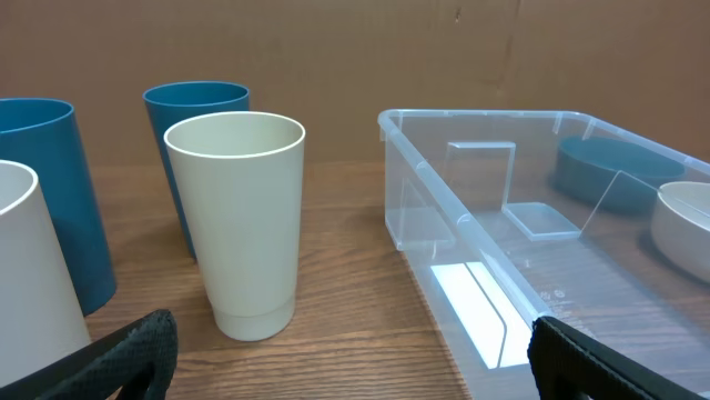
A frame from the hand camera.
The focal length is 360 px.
1. Does pointing the jaws straight at the blue cup @ x=185, y=96 require an upward or a downward shift in the gripper camera image?
Options: up | down
up
2. how far do I still have to push forward to be even with the white bowl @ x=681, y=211
Options: 428 millimeters | 229 millimeters
229 millimeters
3. Find the left/right offset of the blue cup @ x=185, y=96 relative to the tips of the gripper.
Options: left: 162 millimeters | right: 162 millimeters
left: 162 millimeters
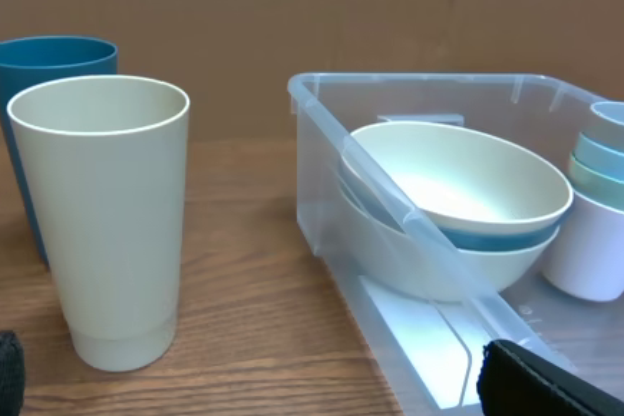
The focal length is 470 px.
4. how far do I still have to push forward to be even with the white bowl @ x=488, y=190
Options: 431 millimeters | 292 millimeters
292 millimeters
5. Find the left/right offset of the white bowl @ x=488, y=190 relative to the tips of the gripper.
Options: left: 202 millimeters | right: 202 millimeters
right: 202 millimeters
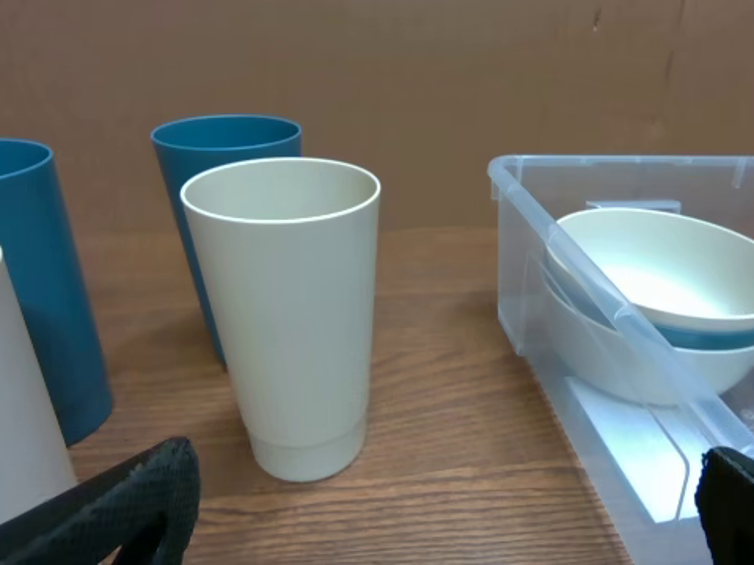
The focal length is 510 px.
6. how far do I still have to push forward to be even with the blue cup @ x=204, y=132
Options: 489 millimeters | 276 millimeters
276 millimeters
7. Find the left/right offset of the white bowl @ x=707, y=281 relative to the tips of the gripper.
Options: left: 201 millimeters | right: 201 millimeters
right: 201 millimeters
